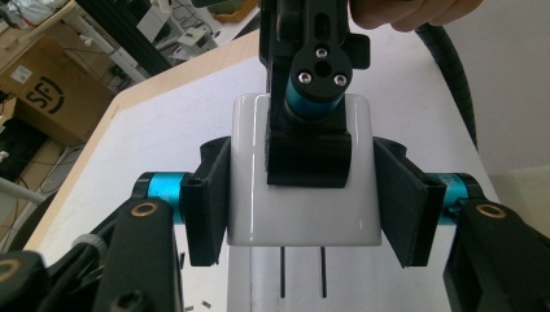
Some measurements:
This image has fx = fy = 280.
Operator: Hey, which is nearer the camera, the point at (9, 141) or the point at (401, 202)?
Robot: point at (401, 202)
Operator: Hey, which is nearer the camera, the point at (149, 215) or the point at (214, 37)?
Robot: point at (149, 215)
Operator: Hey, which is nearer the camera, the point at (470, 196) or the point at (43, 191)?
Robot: point at (470, 196)
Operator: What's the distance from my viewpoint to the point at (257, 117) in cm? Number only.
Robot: 9.4
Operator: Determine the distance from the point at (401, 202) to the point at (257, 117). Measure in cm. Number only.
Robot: 5.1
